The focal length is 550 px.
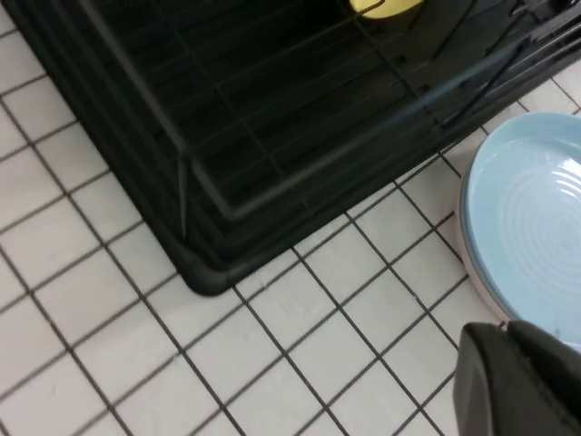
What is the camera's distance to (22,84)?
14.88 inches

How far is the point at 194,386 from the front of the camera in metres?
0.33

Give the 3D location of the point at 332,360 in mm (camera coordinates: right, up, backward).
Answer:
(26, -88, -355)

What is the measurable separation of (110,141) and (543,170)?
31.4 cm

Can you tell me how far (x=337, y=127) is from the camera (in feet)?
1.35

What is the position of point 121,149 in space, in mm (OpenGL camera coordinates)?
(-108, 47, -349)

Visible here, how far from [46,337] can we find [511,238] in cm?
31.3

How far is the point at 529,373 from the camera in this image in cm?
9.1

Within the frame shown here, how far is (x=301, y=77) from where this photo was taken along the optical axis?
1.390 ft

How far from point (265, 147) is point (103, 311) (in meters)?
0.15

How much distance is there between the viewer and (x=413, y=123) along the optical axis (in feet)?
1.37

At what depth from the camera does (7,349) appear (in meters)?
0.31

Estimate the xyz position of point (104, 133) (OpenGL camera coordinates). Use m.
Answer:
(-0.120, 0.058, -0.356)

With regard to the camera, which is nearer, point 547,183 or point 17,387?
point 17,387

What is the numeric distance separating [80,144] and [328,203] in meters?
0.17

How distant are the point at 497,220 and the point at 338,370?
159 millimetres

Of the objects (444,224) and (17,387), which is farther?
(444,224)

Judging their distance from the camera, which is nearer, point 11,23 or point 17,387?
point 17,387

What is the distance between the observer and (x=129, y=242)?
35.3 centimetres

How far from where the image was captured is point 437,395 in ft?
1.19

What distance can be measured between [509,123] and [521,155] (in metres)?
0.03
